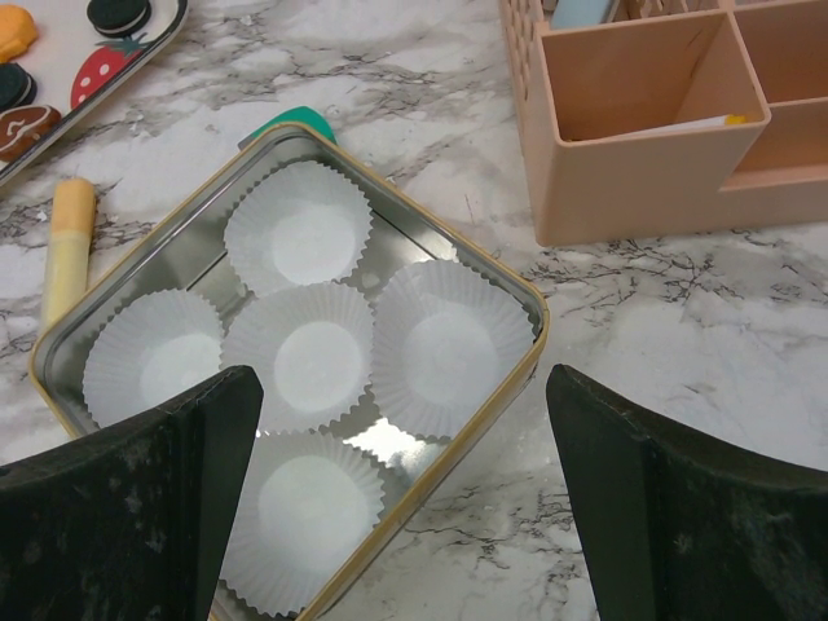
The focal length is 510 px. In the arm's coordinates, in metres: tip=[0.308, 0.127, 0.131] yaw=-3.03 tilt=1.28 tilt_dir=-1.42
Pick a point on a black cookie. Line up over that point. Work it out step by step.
Black cookie: pixel (23, 84)
Going straight down, the gripper lands at: (434, 436)
Error right in the picture ≈ -0.295 m
Error up in the picture ≈ 0.265 m
Picture right, in the arm's axes = (cos(yaw), sin(yaw)) = (cos(-3.03), sin(-3.03)) = (-0.994, -0.111)
Picture up, in the arm's axes = (-sin(yaw), cos(yaw)) = (0.111, -0.994)
Move = error right × picture right + error up × picture up = -0.295 × (-0.994, -0.111) + 0.265 × (0.111, -0.994) = (0.323, -0.231) m
Target = tip + move = (0.308, 0.127) + (0.323, -0.231) = (0.631, -0.104) m
Length of the move = √(0.323² + (-0.231)²) = 0.397 m
Lined up already (within 0.02 m)? 0.397 ≥ 0.02, so no
